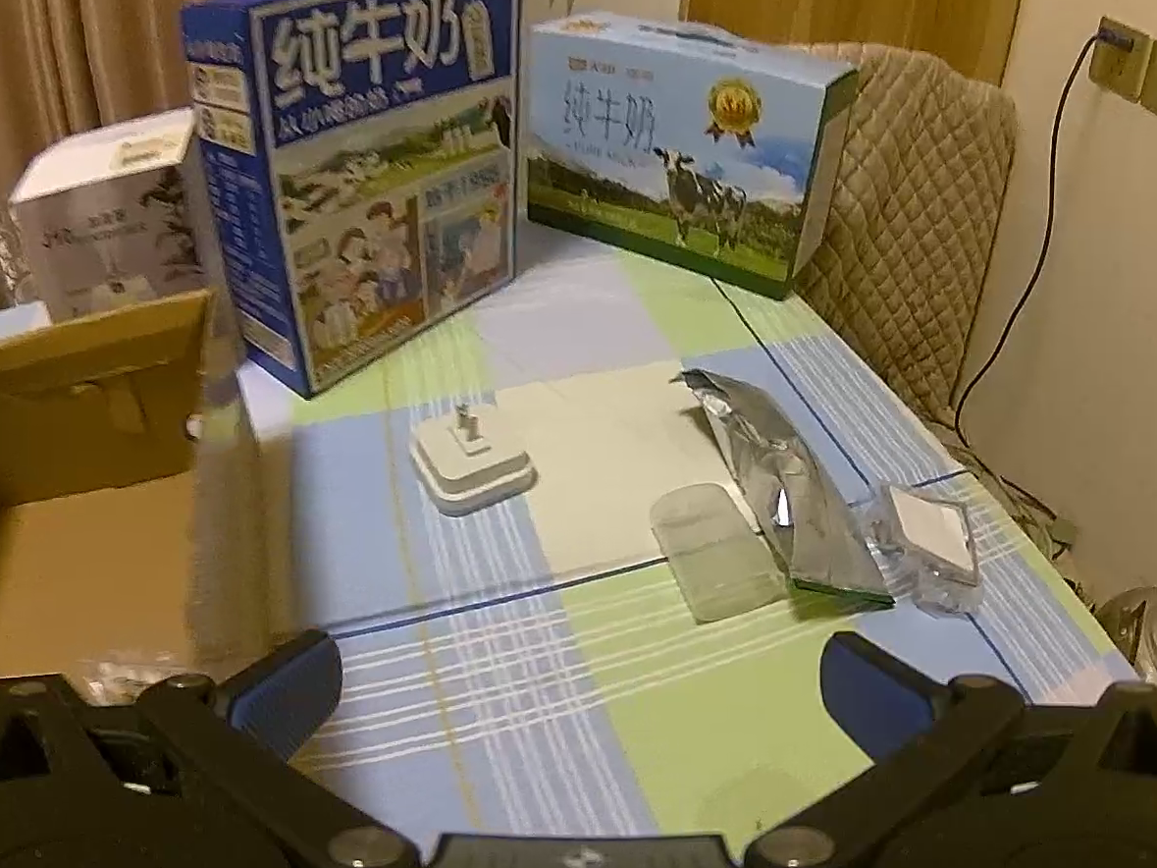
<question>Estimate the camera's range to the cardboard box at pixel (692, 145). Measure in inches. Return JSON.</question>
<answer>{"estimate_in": 22.7}</answer>
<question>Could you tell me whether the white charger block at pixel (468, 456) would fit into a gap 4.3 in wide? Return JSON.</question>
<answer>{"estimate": true}</answer>
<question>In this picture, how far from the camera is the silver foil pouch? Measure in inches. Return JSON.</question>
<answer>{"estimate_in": 14.8}</answer>
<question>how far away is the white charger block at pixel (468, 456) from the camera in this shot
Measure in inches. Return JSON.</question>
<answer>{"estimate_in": 16.9}</answer>
